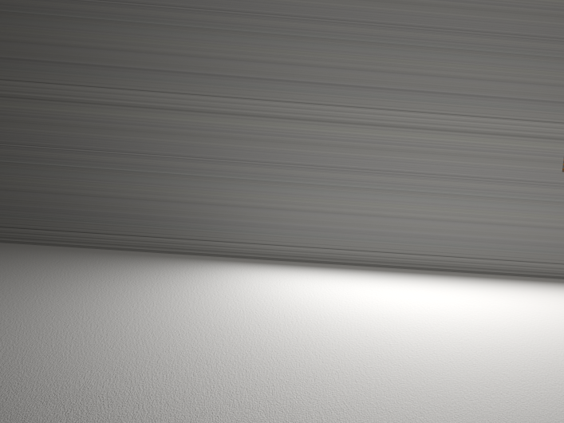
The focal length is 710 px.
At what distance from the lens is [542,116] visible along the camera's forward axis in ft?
13.5

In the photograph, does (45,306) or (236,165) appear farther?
(236,165)

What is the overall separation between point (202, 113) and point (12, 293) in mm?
1431

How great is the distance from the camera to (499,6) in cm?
401

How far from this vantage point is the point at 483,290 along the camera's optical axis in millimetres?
3965

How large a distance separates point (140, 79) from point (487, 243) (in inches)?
90.8

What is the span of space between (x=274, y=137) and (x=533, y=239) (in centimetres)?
170

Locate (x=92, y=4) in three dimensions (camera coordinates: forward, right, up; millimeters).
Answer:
(4045, -1091, 1191)

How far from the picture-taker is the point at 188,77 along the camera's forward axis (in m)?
4.12

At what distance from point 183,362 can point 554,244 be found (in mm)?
2565

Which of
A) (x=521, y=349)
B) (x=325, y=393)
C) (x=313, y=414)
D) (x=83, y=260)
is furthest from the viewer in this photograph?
(x=83, y=260)

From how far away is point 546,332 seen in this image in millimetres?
3356

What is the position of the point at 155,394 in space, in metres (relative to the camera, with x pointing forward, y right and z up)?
(2.51, -0.43, -0.62)

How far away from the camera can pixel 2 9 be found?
406 cm

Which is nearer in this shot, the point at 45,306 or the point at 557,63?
the point at 45,306

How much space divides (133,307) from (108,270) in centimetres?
61

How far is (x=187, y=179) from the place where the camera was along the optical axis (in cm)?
424

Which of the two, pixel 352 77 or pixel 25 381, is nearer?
pixel 25 381

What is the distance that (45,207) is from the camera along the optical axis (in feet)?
14.0

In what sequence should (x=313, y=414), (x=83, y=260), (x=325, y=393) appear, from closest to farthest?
1. (x=313, y=414)
2. (x=325, y=393)
3. (x=83, y=260)

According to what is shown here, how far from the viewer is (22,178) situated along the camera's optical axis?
4248 mm

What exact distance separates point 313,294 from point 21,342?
144cm

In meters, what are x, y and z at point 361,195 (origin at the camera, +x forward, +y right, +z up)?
(4.24, 0.48, 0.09)
